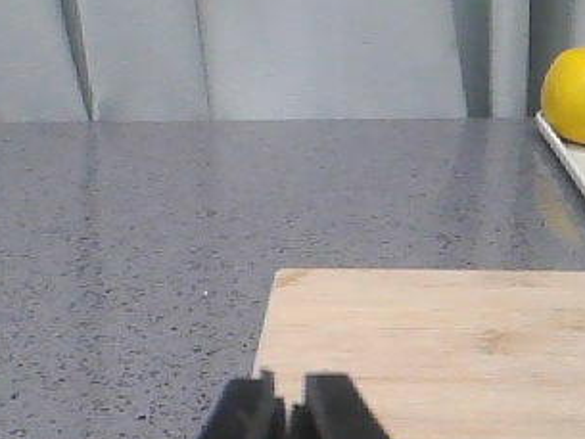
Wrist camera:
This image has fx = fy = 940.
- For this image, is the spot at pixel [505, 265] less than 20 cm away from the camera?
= No.
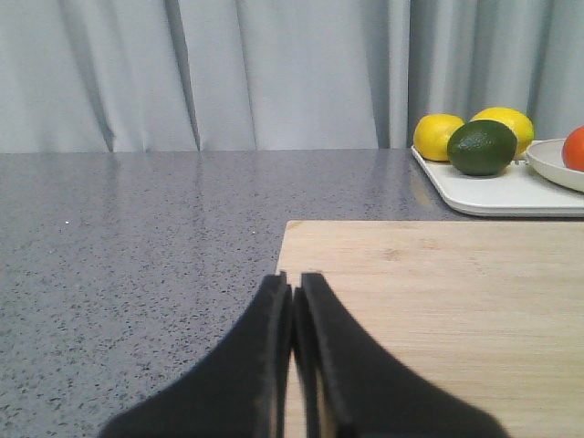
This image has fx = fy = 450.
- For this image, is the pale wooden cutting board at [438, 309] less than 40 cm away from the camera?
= Yes.
